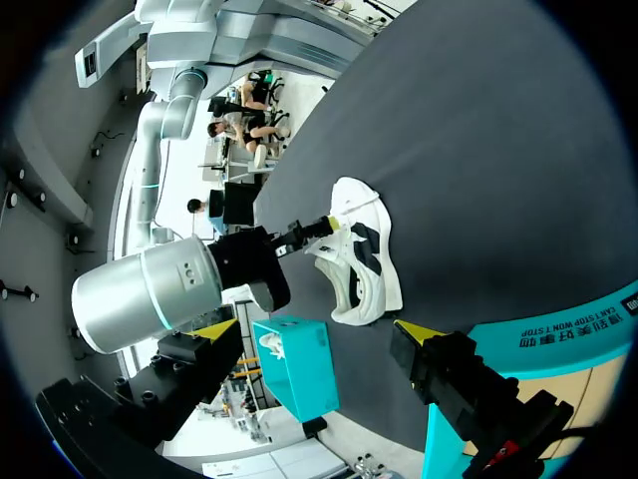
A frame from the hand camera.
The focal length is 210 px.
Prompt: What's the camera depth reading for the point at (x=273, y=369)? (Unit: inches)
Response: about 30.9 in

Prompt: Distance from the point at (x=376, y=149) to the point at (x=273, y=369)? (Unit: inches)
Response: about 35.1 in

Prompt: which is deeper the point at (x=376, y=149) or the point at (x=183, y=287)
Response: the point at (x=376, y=149)

Prompt: Estimate depth: the point at (x=374, y=187). (Unit: inches)
Response: about 15.8 in

Prompt: If I'm looking through this camera, how far away is the point at (x=235, y=405)? (Unit: inches)
Response: about 96.4 in

Prompt: Distance of the point at (x=438, y=117) from the lens? (Unit: inches)
Response: about 10.1 in

Prompt: Taking depth into account, what's the distance between the point at (x=183, y=287) and the point at (x=438, y=117)? (Unit: inches)
Response: about 16.8 in

Prompt: Roughly how far is the point at (x=235, y=405) from the point at (x=374, y=187) in the actual scene? (Unit: inches)
Response: about 144.1 in

